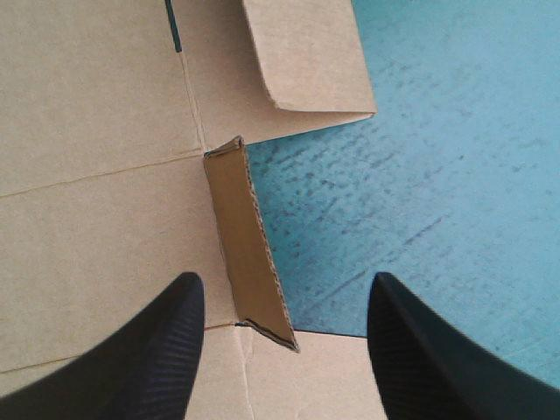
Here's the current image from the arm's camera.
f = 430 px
What distance is point (37, 88) from the camera at? Use centimeters.
=> 26
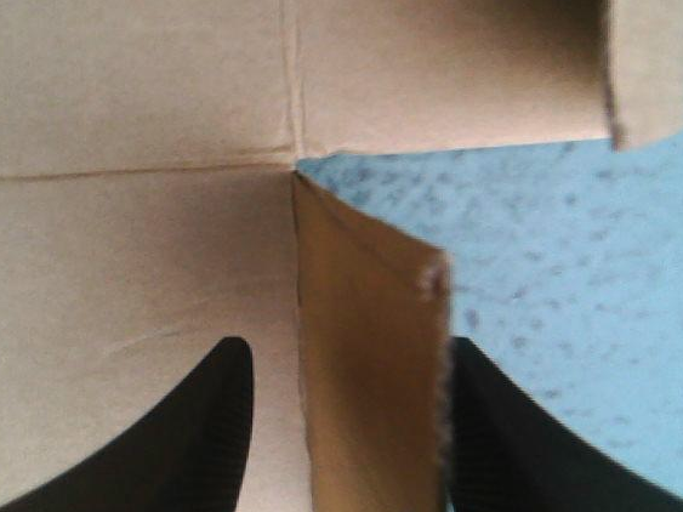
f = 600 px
What distance is point (132, 47) from the camera at? Use centimeters.
=> 14
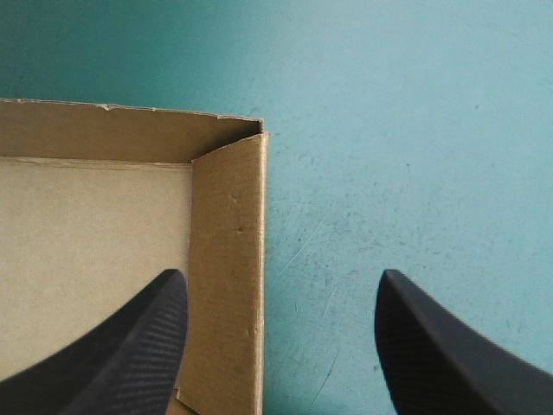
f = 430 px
What distance is point (306, 252) from the camera at? Use centimeters.
=> 36
